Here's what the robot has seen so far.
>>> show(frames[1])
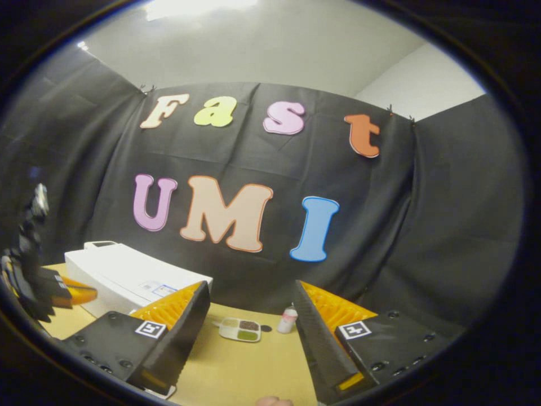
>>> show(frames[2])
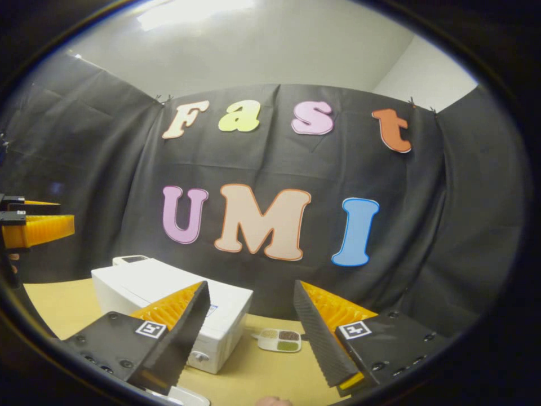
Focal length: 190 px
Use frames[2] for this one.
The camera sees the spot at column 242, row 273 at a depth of 0.712 m.
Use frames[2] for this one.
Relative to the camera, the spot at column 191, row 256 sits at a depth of 0.751 m.
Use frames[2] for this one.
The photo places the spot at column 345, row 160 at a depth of 0.686 m.
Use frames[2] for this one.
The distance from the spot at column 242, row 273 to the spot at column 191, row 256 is 0.260 m.
